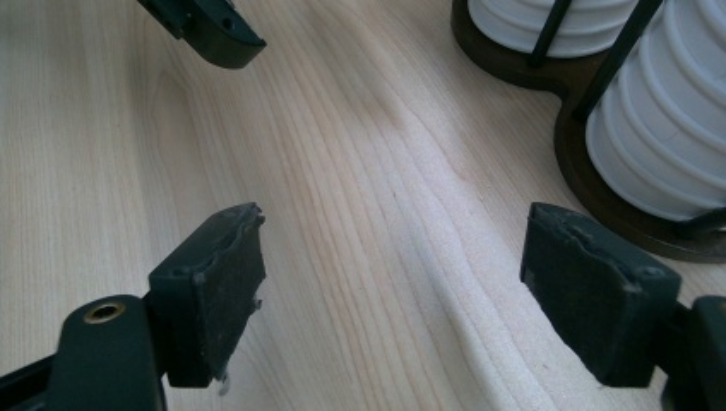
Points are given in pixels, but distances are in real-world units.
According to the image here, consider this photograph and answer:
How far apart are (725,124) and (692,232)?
50mm

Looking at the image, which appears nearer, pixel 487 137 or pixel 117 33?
pixel 487 137

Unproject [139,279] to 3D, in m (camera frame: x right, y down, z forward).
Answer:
(-0.107, 0.036, 0.177)

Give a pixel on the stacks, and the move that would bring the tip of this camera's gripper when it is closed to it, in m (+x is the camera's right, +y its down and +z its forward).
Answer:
(668, 120), offset (0.092, -0.034, 0.009)

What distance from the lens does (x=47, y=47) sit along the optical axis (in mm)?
252

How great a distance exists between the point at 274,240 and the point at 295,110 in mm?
76

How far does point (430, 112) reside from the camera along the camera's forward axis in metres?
0.198

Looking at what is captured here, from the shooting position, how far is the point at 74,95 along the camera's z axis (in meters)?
0.232

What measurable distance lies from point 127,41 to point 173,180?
121 mm

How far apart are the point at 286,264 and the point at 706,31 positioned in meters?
0.167

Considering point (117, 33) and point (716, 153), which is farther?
point (117, 33)

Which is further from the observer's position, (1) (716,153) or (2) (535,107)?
(2) (535,107)

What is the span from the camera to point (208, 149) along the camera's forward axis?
0.204 metres

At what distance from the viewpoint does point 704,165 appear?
0.120m

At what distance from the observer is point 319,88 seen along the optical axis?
0.697 ft

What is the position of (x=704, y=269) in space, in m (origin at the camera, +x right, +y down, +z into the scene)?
(0.142, 0.027, 0.153)

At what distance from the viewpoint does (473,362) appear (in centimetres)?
14.8

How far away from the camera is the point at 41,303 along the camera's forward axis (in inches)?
7.00
